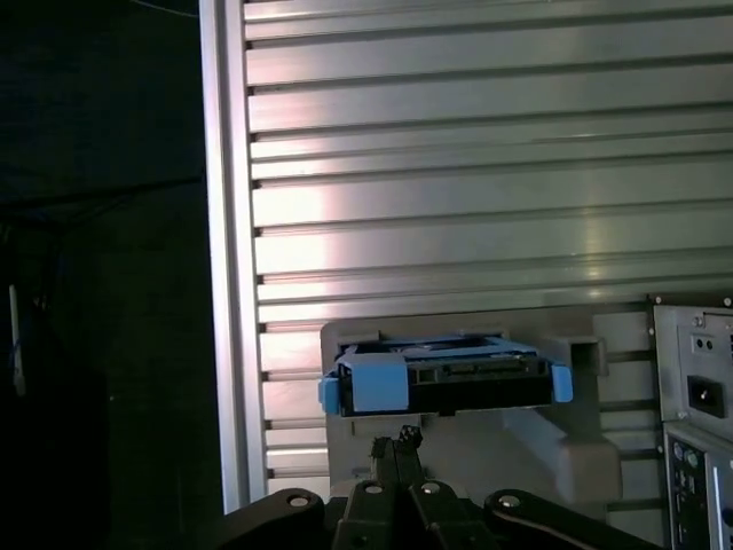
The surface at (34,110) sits 124.8 cm from the camera.
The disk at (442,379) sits 21.5 cm from the camera.
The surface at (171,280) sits 119.5 cm from the camera.
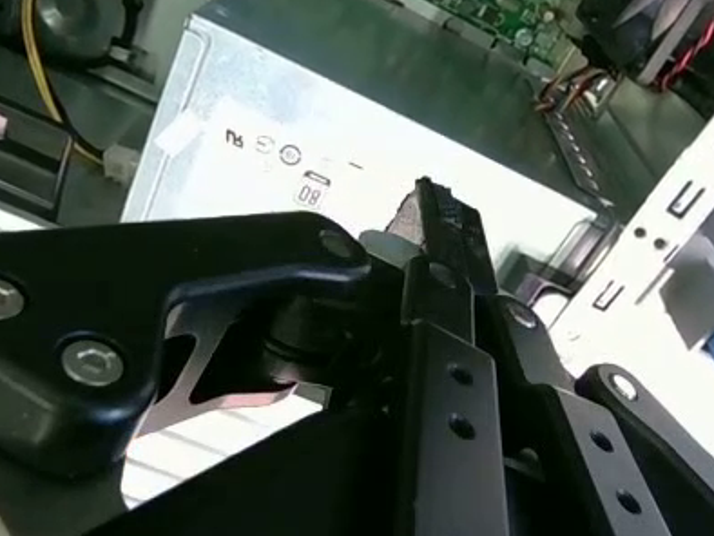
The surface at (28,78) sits 32.5 cm from the camera.
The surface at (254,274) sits 10.3 cm from the camera.
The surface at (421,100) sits 22.8 cm from the camera.
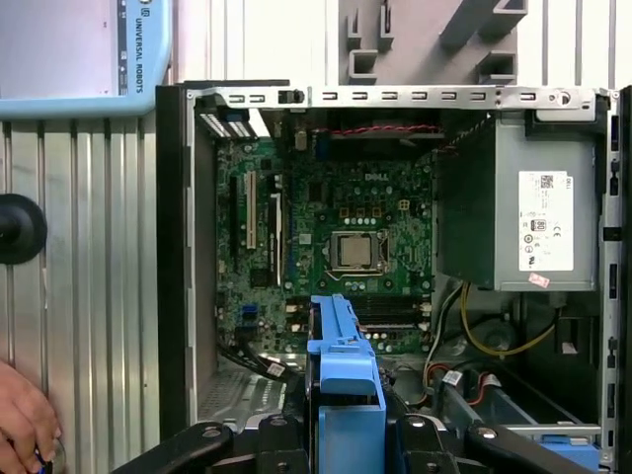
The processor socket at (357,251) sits 43.9 cm from the camera.
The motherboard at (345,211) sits 43.9 cm from the camera.
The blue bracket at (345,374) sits 12.6 cm from the camera.
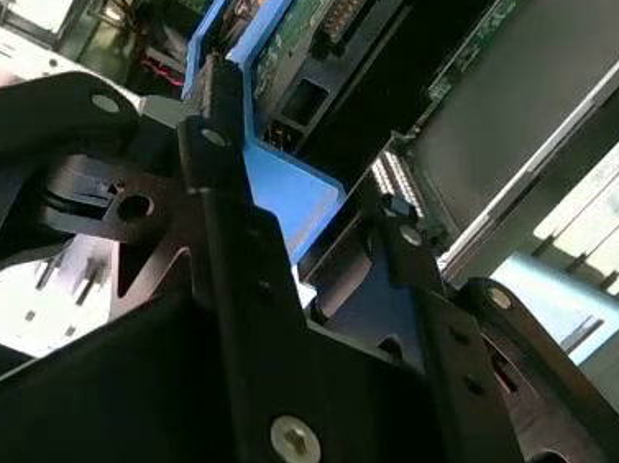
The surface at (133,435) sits 6.7 cm from the camera.
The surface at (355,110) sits 13.9 cm from the camera.
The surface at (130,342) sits 7.7 cm from the camera.
